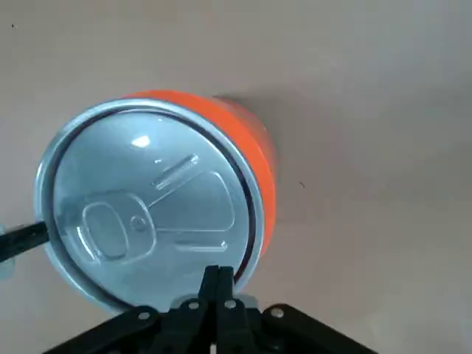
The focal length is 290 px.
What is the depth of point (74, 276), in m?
0.214
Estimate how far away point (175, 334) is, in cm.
8.5
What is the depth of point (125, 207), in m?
0.196
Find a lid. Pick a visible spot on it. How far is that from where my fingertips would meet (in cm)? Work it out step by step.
Where the fingertips would meet: at (221, 278), depth ≈ 15.6 cm
Lid: at (148, 198), depth ≈ 19.2 cm
Ahead = object depth − fingertip depth = 19.2 − 15.6 = 3.6 cm
Right of the fingertips ≈ -5.1 cm
Down from the fingertips ≈ -4.1 cm
Total distance = √(ahead² + right² + down²) = √(3.6² + (-5.1)² + (-4.1)²) = 7.5 cm
